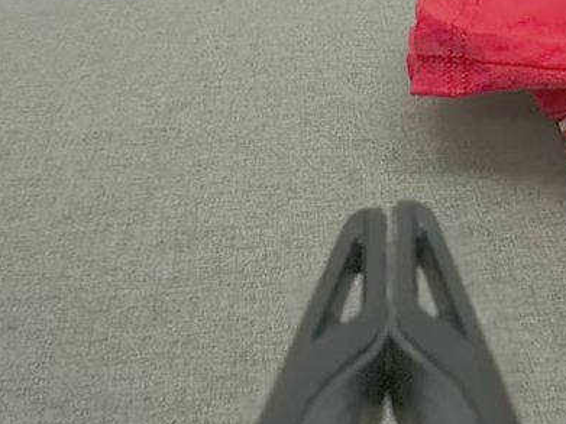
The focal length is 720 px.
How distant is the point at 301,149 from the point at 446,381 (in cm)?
20.5

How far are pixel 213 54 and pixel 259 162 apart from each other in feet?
0.306

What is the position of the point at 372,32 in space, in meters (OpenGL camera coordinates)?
(0.044, 0.089, -0.345)

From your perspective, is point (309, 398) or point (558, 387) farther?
point (558, 387)

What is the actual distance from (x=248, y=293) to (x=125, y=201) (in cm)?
6.6

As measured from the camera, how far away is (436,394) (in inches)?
2.92

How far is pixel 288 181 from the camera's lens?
264 millimetres

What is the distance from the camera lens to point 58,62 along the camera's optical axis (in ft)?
1.154

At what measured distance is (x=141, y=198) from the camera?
267 mm

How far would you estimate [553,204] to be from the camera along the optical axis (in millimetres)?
237

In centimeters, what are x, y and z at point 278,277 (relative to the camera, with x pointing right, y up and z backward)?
(-0.1, -2.0, -23.2)

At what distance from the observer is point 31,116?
0.316 metres

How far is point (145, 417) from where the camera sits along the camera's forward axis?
0.206 m

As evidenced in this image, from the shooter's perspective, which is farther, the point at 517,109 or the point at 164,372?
the point at 517,109

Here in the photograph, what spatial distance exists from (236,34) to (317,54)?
4.9 centimetres

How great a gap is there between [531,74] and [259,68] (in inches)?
5.89

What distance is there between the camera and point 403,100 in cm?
29.2

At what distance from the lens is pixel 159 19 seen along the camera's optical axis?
1.250 feet

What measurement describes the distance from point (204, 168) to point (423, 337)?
0.202 metres

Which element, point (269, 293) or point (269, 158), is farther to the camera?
point (269, 158)

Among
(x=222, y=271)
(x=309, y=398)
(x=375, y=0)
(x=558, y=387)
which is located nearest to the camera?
(x=309, y=398)

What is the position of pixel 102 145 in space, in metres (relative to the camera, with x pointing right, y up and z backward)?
(-0.072, 0.027, -0.295)

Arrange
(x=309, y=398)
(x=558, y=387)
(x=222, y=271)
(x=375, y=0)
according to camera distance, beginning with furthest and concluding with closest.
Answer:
(x=375, y=0)
(x=222, y=271)
(x=558, y=387)
(x=309, y=398)
